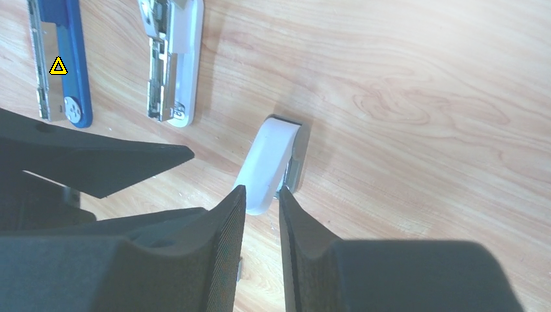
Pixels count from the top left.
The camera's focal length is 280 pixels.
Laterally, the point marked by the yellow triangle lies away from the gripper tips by 8 inches to the left.
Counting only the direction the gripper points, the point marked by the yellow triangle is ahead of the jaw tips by 6 inches.
